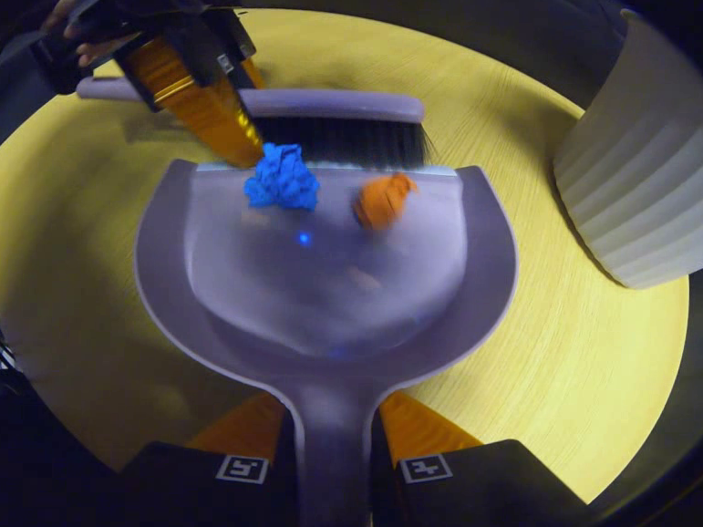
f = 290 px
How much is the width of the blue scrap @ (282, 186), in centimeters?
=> About 3.9 cm.
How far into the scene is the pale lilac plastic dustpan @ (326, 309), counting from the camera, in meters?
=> Approximately 0.168 m.
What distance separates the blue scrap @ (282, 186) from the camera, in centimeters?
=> Depth: 17.1 cm.
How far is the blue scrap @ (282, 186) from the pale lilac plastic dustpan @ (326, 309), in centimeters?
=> My estimate is 8.8 cm.
